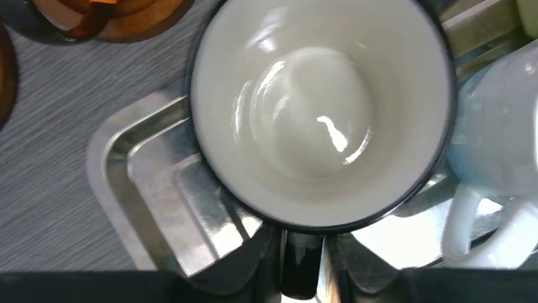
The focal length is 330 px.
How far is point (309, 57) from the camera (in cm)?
13.1
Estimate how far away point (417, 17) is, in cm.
10.7
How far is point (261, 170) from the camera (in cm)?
12.3
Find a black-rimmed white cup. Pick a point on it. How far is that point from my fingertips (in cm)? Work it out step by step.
Where the fingertips would meet: at (302, 221), depth ≈ 14.9 cm
Black-rimmed white cup: at (323, 91), depth ≈ 13.4 cm
Forward = object depth - fingertip depth = 13.4 - 14.9 = -1.5 cm
Right of the fingertips ≈ 0.9 cm
Down from the fingertips ≈ -5.4 cm
Total distance = √(forward² + right² + down²) = √((-1.5)² + 0.9² + (-5.4)²) = 5.7 cm
